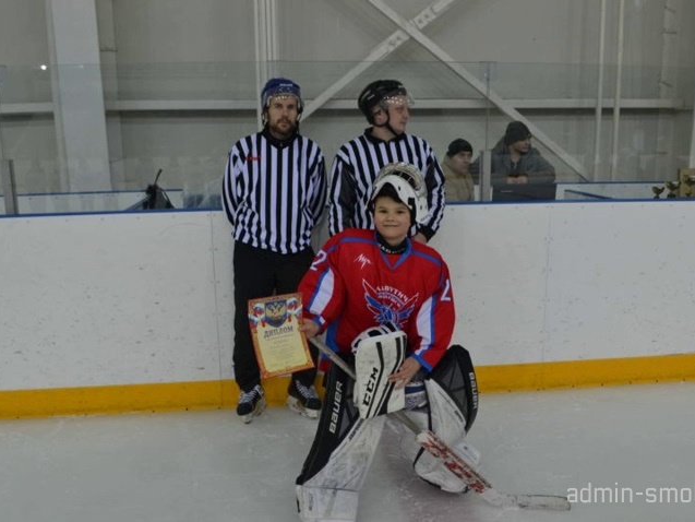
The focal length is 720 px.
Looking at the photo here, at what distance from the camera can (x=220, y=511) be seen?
1995mm

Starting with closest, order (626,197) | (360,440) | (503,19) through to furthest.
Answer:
(360,440), (626,197), (503,19)

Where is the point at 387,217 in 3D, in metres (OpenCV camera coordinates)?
(0.11, -0.11, 1.92)

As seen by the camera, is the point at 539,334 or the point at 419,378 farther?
the point at 539,334

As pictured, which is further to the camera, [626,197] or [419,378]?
[626,197]

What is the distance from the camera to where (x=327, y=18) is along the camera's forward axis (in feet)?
18.6

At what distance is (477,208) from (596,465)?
1014 millimetres

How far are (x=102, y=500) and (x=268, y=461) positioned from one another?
506 millimetres

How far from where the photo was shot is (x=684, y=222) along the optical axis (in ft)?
9.29

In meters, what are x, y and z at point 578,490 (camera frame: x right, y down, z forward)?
(0.67, 0.67, 2.08)

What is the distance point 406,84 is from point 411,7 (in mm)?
1470

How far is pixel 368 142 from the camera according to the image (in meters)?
2.42

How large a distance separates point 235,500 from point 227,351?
2.45 ft

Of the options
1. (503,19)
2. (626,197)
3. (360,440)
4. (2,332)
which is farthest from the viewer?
(503,19)

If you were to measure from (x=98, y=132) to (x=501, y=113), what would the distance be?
178 cm

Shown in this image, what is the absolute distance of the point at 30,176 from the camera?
2878 mm

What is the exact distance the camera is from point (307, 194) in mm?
2511

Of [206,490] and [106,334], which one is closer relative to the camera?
[206,490]

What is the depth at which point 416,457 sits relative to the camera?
205 cm

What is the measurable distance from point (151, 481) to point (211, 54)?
410 cm

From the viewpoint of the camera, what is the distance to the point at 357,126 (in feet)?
11.6

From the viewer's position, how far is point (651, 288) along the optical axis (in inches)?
112

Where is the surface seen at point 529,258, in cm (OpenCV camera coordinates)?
(70, -1, 277)
